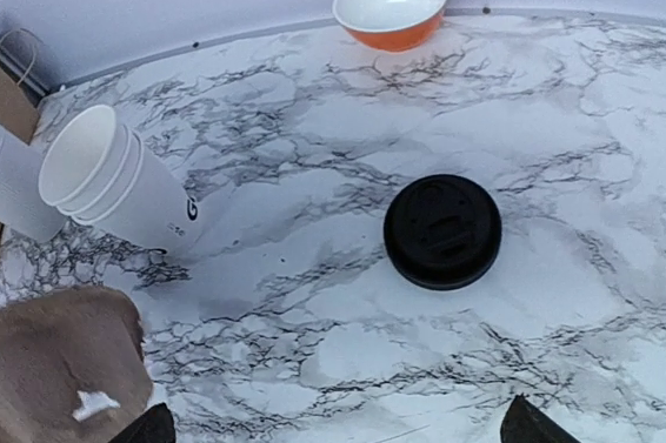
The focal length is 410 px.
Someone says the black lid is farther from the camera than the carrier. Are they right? yes
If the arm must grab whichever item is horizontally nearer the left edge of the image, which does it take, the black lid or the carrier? the carrier
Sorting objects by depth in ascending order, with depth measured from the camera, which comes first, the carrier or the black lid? the carrier
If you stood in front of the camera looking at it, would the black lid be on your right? no
